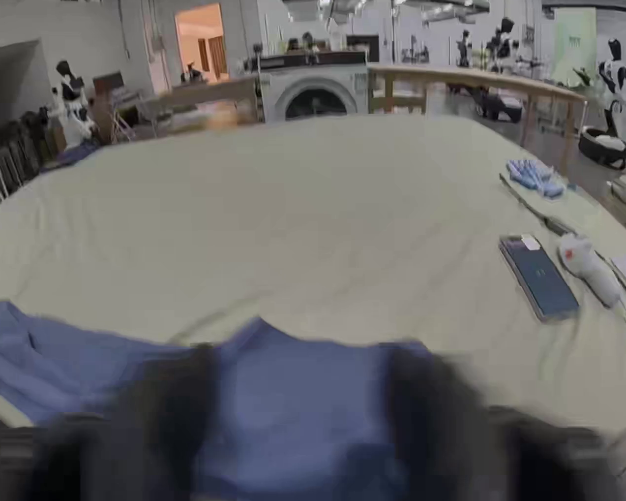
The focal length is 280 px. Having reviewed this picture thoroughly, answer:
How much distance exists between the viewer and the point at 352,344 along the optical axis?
0.26 m

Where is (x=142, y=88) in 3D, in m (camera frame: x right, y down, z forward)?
(-3.642, -3.397, 4.542)

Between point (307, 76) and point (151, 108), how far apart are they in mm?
1015

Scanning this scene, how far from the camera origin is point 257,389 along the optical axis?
0.21 meters

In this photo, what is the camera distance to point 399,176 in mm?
540

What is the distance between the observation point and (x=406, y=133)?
79.1 cm

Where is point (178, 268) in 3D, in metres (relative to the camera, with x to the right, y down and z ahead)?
(-0.181, 0.028, 0.351)

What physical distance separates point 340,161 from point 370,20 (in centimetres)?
767.2

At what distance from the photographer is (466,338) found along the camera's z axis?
0.803 ft

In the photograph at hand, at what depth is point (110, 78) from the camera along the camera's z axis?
367.3 cm

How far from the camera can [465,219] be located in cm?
40.4

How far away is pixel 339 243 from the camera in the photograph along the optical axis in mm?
378

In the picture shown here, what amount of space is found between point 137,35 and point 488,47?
6915 mm

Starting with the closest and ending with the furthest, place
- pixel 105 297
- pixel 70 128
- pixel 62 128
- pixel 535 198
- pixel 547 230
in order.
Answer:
1. pixel 105 297
2. pixel 547 230
3. pixel 535 198
4. pixel 70 128
5. pixel 62 128

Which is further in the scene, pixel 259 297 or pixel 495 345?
pixel 259 297

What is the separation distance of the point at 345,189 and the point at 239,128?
0.70 meters

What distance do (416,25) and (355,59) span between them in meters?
6.92

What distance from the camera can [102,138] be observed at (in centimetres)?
286.3

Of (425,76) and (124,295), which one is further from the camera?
(425,76)

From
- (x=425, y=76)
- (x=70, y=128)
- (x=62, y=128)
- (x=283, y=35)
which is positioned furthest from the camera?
(x=283, y=35)

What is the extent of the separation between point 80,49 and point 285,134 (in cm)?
570.9

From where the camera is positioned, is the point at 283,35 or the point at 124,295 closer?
the point at 124,295

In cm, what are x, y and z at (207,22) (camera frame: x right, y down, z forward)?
(-228.8, -493.6, 442.1)
